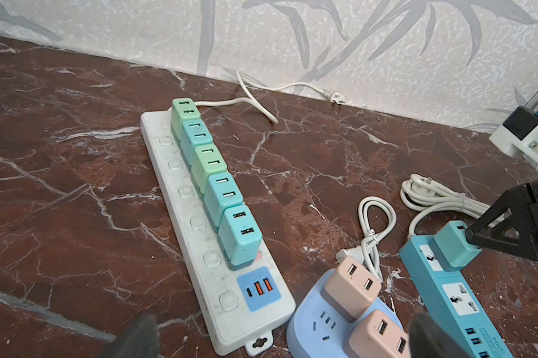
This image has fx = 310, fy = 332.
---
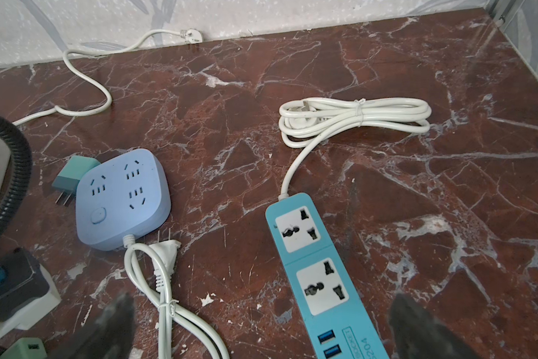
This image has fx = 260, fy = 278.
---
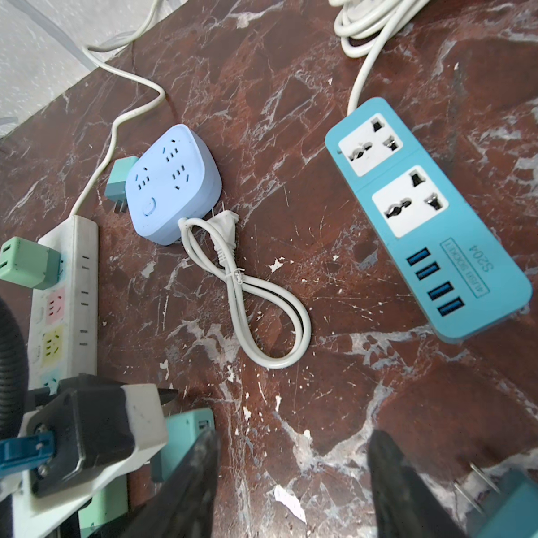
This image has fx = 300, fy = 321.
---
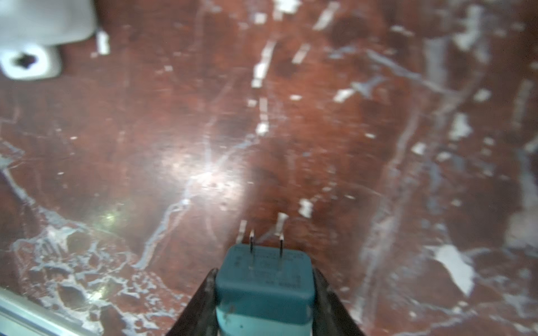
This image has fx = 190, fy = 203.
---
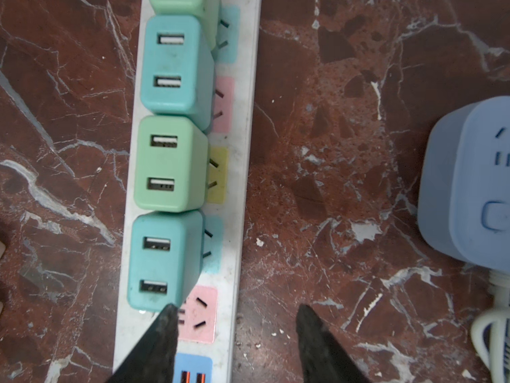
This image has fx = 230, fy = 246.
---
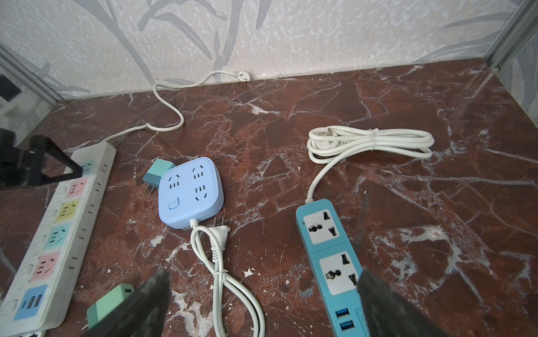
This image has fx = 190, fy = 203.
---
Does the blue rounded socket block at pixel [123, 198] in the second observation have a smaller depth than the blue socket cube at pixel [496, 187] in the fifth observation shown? No.
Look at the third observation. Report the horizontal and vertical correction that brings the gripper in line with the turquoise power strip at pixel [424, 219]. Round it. 3 in right, 1 in up.
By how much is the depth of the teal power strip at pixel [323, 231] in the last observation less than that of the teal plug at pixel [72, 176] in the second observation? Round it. 4 in.
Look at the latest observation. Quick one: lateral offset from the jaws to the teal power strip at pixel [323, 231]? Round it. 3 in right.
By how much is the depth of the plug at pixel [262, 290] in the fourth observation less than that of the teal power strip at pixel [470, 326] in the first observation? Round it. 10 in.
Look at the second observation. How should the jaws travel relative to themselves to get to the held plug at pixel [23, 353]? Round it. 8 in left, 6 in down, 3 in forward.
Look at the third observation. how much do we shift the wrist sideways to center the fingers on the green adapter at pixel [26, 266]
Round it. 11 in left.
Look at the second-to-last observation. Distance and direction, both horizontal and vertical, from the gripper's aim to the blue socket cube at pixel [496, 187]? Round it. 6 in right, 1 in up.
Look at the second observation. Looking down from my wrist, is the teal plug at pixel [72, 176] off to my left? Yes.
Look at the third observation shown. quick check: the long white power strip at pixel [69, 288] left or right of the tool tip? Left.
